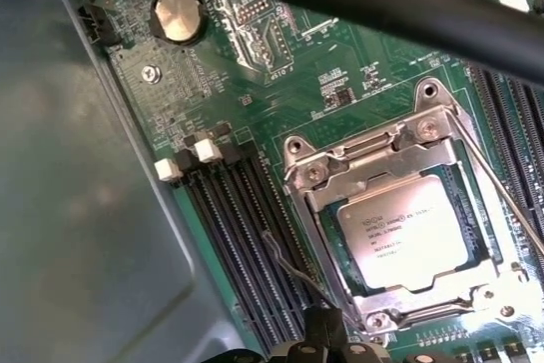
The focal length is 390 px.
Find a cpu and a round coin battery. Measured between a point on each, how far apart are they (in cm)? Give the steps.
Cpu: at (409, 227), depth ≈ 15.2 cm
Round coin battery: at (177, 13), depth ≈ 15.5 cm
Difference across the image ≈ 12.4 cm
Depth difference = 15.5 - 15.2 = 0.3 cm
Total distance = √(difference across the image² + depth difference²) = √(12.4² + 0.3²) = 12.4 cm
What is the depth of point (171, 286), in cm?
16.5
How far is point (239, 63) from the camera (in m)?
0.160
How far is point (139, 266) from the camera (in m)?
0.152
